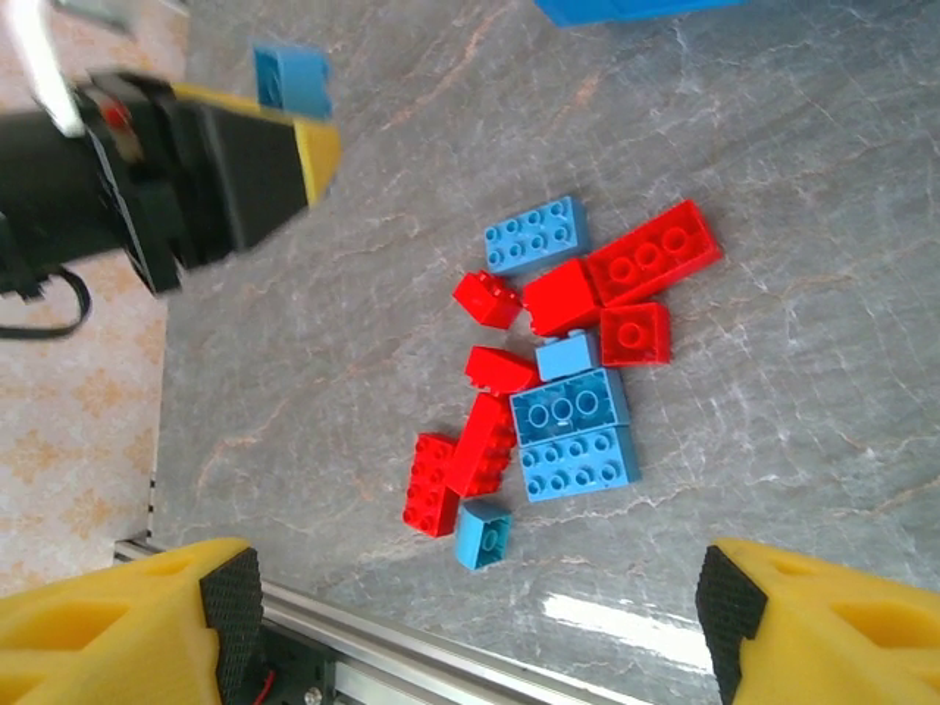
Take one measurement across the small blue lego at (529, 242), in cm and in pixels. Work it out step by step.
Real size ≈ 6.7 cm
Edges: (486, 260), (584, 220)
Size in pixels = sqrt((584 - 486)^2 + (260 - 220)^2) = 106 px
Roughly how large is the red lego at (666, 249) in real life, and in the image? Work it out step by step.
Real size ≈ 6.5 cm
Edges: (597, 287), (707, 227)
Size in pixels = sqrt((707 - 597)^2 + (287 - 227)^2) = 125 px
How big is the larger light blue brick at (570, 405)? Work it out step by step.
Real size ≈ 6.7 cm
Edges: (514, 417), (625, 394)
Size in pixels = sqrt((625 - 514)^2 + (417 - 394)^2) = 113 px
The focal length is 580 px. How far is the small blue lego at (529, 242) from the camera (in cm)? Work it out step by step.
Distance = focal length * real size / size in pixels = 580 * 6.7 / 106 = 36.7 cm
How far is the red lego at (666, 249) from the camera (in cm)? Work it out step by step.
Distance = focal length * real size / size in pixels = 580 * 6.5 / 125 = 30.2 cm
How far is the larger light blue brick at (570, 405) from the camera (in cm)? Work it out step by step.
Distance = focal length * real size / size in pixels = 580 * 6.7 / 113 = 34.4 cm
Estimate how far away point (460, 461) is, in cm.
35.6
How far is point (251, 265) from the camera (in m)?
0.575
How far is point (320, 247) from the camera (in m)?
0.509
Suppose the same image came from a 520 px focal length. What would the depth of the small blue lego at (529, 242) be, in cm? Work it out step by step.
Distance = focal length * real size / size in pixels = 520 * 6.7 / 106 = 32.9 cm
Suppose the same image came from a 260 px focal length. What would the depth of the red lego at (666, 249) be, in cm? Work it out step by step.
Distance = focal length * real size / size in pixels = 260 * 6.5 / 125 = 13.5 cm
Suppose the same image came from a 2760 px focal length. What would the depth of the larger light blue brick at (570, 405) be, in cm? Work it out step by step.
Distance = focal length * real size / size in pixels = 2760 * 6.7 / 113 = 163.6 cm
